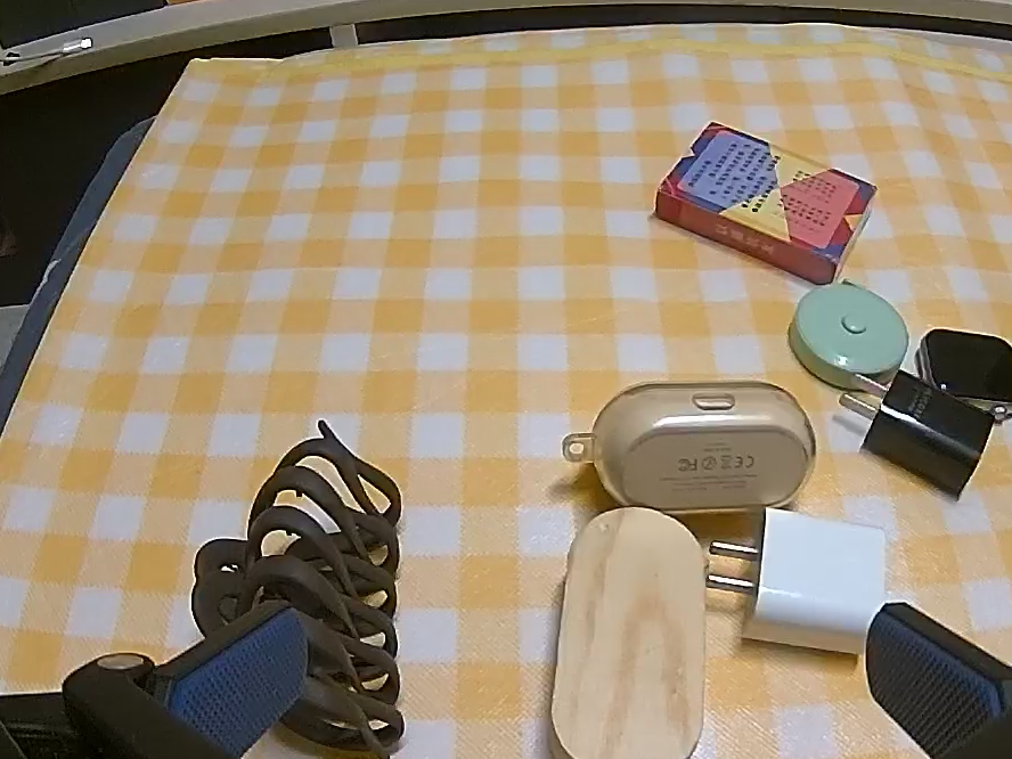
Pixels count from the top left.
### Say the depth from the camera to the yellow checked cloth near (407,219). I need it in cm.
37.8cm

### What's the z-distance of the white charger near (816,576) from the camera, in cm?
25.5cm

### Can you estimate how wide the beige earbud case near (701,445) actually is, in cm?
4.3cm

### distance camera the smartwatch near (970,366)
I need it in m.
0.327m

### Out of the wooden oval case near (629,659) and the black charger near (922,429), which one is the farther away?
the black charger

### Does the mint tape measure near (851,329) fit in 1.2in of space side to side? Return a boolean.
false

